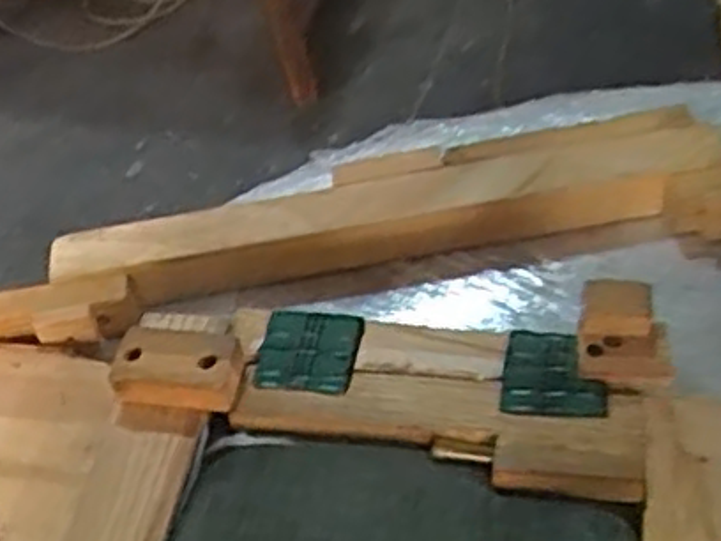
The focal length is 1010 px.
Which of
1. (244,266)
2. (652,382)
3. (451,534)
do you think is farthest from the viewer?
(244,266)

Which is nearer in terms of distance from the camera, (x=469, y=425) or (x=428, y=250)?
(x=469, y=425)

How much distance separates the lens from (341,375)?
49.2 centimetres

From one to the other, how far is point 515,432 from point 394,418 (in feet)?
0.18

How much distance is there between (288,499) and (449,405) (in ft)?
0.28

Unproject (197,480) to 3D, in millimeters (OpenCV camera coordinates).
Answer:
(-73, 94, 451)

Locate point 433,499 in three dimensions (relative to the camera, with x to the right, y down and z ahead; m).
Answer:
(0.032, 0.098, 0.433)

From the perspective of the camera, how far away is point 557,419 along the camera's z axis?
1.492 feet

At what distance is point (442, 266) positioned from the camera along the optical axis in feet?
1.99

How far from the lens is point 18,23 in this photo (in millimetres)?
2152

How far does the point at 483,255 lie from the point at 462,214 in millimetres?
35

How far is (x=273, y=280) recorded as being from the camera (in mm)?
605

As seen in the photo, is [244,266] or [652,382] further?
[244,266]

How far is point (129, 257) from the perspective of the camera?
57.8cm

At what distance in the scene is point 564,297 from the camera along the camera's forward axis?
580 millimetres

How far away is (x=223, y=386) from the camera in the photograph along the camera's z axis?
46.6 cm

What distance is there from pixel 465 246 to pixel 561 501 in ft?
0.67

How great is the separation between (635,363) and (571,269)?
14.1 cm

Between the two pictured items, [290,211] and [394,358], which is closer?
[394,358]

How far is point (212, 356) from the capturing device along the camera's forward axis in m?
0.47

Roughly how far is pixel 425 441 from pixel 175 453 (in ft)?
0.38

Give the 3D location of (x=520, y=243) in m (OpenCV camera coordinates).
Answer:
(0.096, -0.016, 0.603)

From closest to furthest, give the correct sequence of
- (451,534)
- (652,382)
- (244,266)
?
(451,534) < (652,382) < (244,266)
